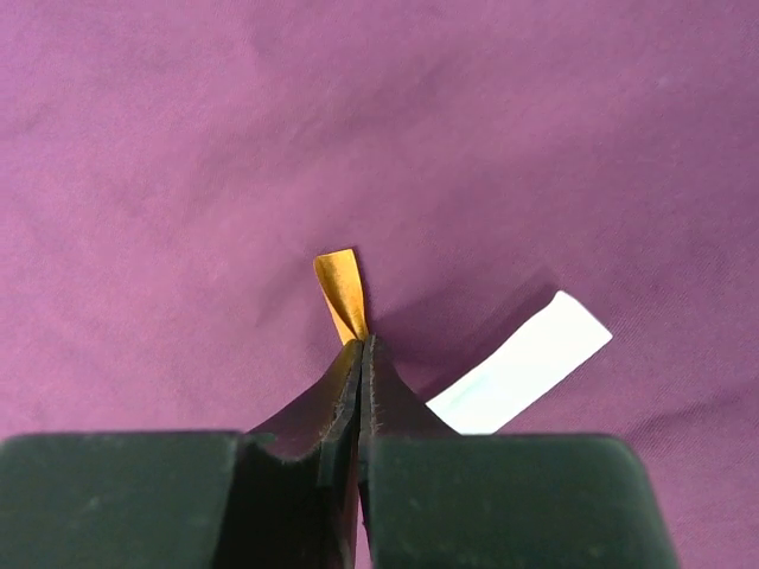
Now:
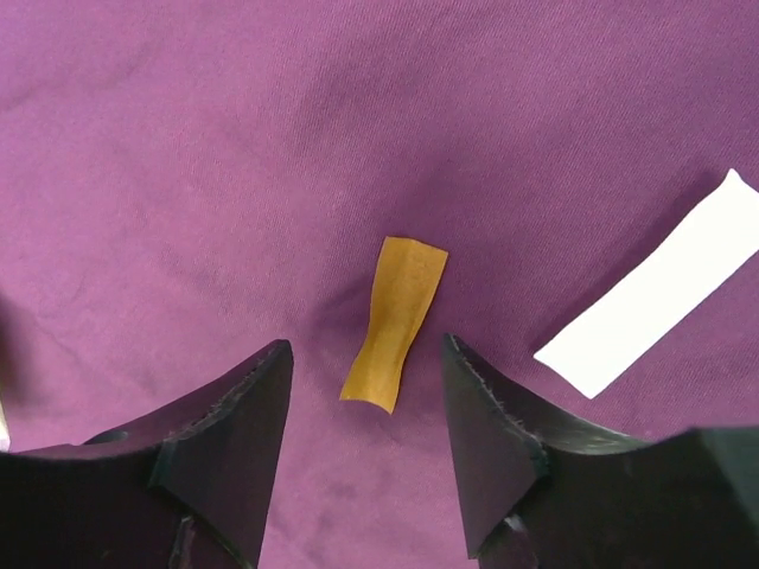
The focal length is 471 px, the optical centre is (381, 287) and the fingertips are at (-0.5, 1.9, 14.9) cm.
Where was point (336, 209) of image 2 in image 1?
[218, 277]
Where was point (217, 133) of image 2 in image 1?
[108, 197]
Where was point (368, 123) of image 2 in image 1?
[249, 205]
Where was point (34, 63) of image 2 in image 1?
out of view
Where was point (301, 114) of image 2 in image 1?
[185, 191]
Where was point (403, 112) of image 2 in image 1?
[282, 197]
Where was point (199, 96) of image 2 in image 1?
[91, 162]
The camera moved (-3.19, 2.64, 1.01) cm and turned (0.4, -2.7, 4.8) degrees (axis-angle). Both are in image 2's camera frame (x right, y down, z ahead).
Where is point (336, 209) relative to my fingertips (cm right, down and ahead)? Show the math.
Same point in image 1: (218, 277)
Lens distortion: small
With the camera's turn undone = (218, 277) rotated by (-0.4, 2.7, -4.8) degrees = (242, 293)
Parallax in x = 242 - 336 = -94 px
Pixels from centre = 242 - 381 = -139 px
Depth = (focal length × move right - pixels from centre × move ahead) / parallax = (471 × (-3.19) - (-139) × 1.01) / (-94) = (-1502.49 - (-140.39)) / (-94) = -1362.1 / (-94) = 14.5 cm
Right of the camera = (x - centre x) × depth / focal length = (336 - 381) × 14.5 / 471 = -1.4 cm
Down from the camera = (y - centre y) × depth / focal length = (209 - 287) × 14.5 / 471 = -2.4 cm
Offset = (right, down, depth) - fingertips = (-1.4, -2.4, 14.5) - (-0.5, 1.9, 14.9) = (-0.9, -4.3, -0.4) cm
Between the fingers? no
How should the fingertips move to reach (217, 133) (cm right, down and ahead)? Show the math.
Same point in image 1: (108, 197)
Lens distortion: small
With the camera's turn undone = (108, 197) rotated by (-0.4, 2.7, -4.8) degrees = (131, 224)
Parallax in y = 224 - 133 = 91 px
Pixels from centre = 224 - 287 = -63 px
Depth = (focal length × move down - pixels from centre × move ahead) / parallax = (471 × 2.64 - (-63) × 1.01) / 91 = (1243.44 - (-63.63)) / 91 = 1307.07 / 91 = 14.4 cm
Right of the camera = (x - centre x) × depth / focal length = (217 - 381) × 14.4 / 471 = -5.0 cm
Down from the camera = (y - centre y) × depth / focal length = (133 - 287) × 14.4 / 471 = -4.7 cm
Offset = (right, down, depth) - fingertips = (-5.0, -4.7, 14.4) - (-0.5, 1.9, 14.9) = (-4.5, -6.6, -0.5) cm
Between the fingers? no
